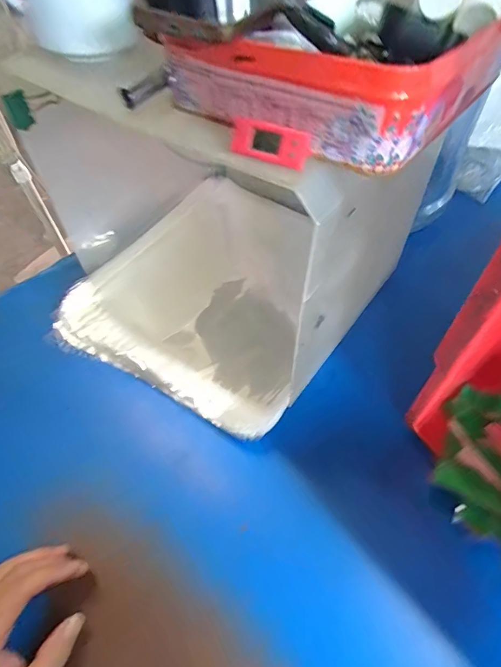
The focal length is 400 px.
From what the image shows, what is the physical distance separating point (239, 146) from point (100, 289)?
1.167ft

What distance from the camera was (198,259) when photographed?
0.66 meters

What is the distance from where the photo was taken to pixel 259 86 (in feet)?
0.89

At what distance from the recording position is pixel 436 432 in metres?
0.42

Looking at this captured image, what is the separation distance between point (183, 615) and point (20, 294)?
486mm

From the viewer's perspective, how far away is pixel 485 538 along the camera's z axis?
35.8 cm

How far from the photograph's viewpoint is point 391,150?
24.8 centimetres

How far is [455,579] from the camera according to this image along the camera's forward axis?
0.35 meters

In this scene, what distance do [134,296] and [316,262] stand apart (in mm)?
364

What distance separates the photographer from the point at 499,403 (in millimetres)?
426

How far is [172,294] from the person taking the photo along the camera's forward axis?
2.114 feet

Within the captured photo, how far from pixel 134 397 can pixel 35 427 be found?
183 mm

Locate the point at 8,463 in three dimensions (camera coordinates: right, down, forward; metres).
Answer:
(-0.349, 0.188, 0.581)

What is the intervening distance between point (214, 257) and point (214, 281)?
0.04 meters

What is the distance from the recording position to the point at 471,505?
0.38 m

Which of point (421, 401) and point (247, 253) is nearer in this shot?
point (421, 401)

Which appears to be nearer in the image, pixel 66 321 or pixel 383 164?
pixel 383 164

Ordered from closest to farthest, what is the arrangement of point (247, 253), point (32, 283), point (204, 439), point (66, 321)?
1. point (204, 439)
2. point (66, 321)
3. point (32, 283)
4. point (247, 253)

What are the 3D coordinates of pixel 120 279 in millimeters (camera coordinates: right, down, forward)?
(-183, -76, 572)

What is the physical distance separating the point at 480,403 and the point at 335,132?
0.34m

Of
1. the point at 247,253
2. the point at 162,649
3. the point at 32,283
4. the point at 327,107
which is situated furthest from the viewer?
the point at 247,253

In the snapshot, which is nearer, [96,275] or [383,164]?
[383,164]

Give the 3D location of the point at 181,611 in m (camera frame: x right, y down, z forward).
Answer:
(-0.066, 0.264, 0.373)
